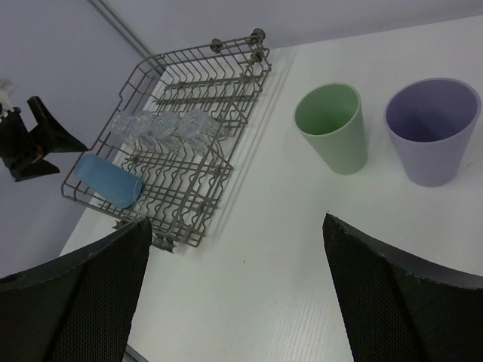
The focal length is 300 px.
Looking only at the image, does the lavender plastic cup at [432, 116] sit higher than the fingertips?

Yes.

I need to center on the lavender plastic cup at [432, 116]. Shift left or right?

Right, no doubt.

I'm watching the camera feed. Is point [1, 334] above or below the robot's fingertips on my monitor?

Point [1, 334] appears below the robot's fingertips in the frame.

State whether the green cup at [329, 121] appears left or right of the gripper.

I'd say right.

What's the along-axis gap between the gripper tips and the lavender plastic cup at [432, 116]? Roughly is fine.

Roughly 21 cm ahead of the tips.

